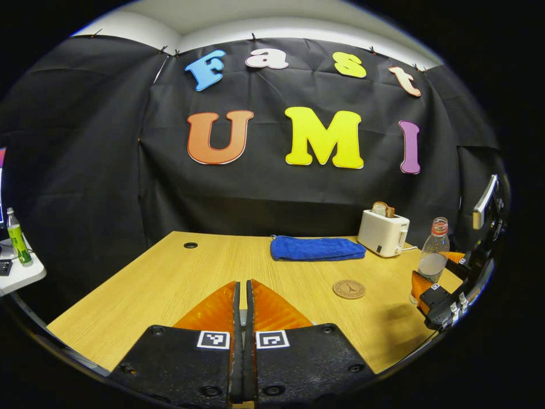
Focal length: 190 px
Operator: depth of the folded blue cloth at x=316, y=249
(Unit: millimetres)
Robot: 599 millimetres or so.
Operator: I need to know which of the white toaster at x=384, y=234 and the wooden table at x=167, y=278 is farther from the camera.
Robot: The white toaster is further.
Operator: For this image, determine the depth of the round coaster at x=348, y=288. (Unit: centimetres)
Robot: Maybe 39.2 centimetres.
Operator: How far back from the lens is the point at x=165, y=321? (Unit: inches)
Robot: About 8.7 inches from the camera.
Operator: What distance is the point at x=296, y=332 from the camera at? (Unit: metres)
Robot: It's about 0.069 metres away.
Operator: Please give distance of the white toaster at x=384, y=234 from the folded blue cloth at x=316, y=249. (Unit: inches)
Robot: Just about 10.5 inches.
